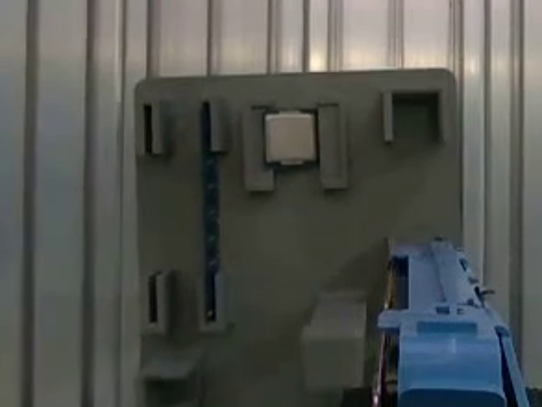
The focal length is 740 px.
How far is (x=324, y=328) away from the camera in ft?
1.151

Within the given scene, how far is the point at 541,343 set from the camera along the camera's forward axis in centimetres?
47.0

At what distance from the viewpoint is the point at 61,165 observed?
0.509 meters

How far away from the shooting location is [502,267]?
47.0 centimetres

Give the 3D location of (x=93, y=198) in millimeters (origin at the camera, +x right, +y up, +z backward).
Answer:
(-114, 4, -508)

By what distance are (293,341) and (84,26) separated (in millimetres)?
247

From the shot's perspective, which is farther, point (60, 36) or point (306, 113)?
point (60, 36)

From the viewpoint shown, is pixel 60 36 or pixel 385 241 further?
pixel 60 36

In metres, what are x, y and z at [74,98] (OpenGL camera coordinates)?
(-0.127, 0.070, -0.505)

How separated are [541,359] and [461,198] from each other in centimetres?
11.8

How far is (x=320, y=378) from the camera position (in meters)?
0.342

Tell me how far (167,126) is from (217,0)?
3.56 inches

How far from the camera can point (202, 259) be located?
0.485 meters

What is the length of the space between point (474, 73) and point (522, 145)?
57 mm

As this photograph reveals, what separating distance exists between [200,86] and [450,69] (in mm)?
163

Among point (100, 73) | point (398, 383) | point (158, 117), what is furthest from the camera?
point (100, 73)

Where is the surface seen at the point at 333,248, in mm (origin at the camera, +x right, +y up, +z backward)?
(41, -29, -476)

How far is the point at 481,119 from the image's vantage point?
46.8cm

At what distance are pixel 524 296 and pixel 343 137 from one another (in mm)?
159

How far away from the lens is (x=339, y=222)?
0.474 metres

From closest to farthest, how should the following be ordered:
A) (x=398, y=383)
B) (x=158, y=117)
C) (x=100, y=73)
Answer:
1. (x=398, y=383)
2. (x=158, y=117)
3. (x=100, y=73)

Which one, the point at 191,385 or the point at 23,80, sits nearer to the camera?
the point at 191,385

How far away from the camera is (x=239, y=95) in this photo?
47.8 centimetres
